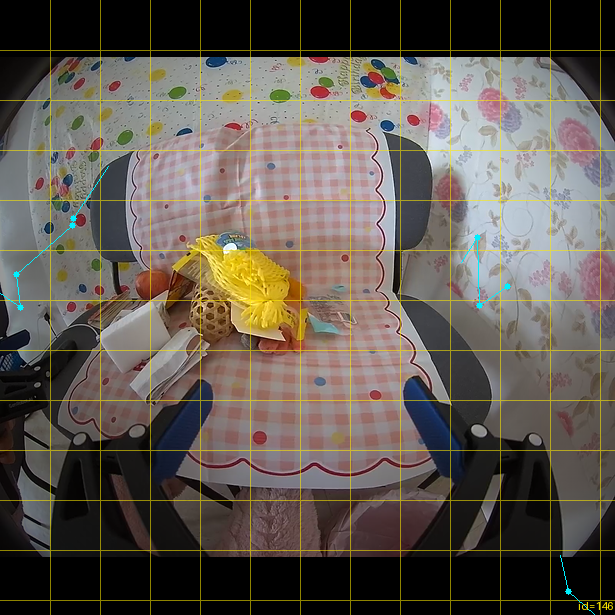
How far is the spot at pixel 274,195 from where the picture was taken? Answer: 0.399 m
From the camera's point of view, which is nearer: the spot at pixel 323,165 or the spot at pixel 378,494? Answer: The spot at pixel 378,494
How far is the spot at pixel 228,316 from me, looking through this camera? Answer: 0.323 m
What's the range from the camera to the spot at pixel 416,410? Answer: 0.094 m
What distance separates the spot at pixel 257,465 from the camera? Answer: 0.213 m
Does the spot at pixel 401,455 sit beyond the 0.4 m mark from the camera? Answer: No
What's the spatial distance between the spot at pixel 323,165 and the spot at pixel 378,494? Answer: 0.612 m
